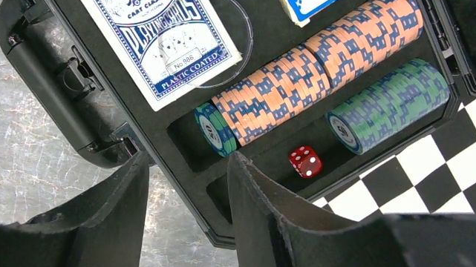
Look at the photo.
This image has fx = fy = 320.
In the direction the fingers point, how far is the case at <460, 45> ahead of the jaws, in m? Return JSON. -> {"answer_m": 0.096}
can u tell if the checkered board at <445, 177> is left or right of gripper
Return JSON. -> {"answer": "right"}
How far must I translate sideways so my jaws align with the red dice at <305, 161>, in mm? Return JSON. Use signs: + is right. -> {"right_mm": 86}
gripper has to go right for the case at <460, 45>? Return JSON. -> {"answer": true}
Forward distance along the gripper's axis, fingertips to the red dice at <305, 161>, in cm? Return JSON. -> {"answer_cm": 4.5}
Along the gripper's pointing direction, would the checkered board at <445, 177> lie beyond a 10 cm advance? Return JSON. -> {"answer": false}
